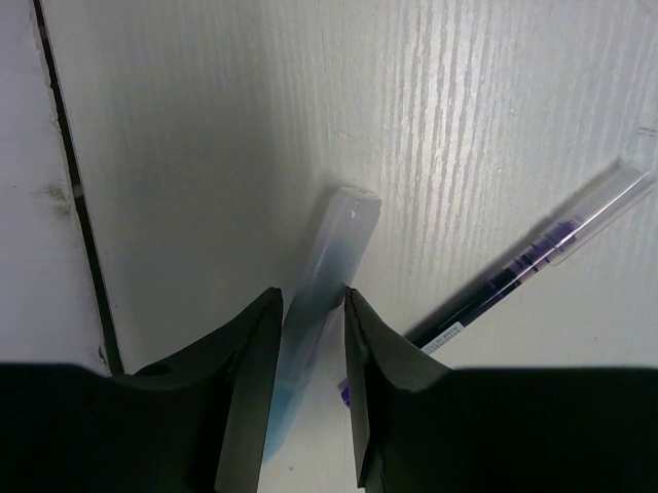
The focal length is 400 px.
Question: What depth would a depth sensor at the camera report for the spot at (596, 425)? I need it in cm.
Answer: 3.1

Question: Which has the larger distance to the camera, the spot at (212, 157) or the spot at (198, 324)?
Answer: spot at (198, 324)

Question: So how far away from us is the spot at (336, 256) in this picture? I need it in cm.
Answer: 15.3

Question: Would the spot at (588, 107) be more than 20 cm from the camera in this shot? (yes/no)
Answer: no

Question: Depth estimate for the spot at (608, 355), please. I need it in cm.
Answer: 17.0

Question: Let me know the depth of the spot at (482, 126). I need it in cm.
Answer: 13.8

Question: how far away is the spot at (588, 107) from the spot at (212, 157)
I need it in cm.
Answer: 13.1

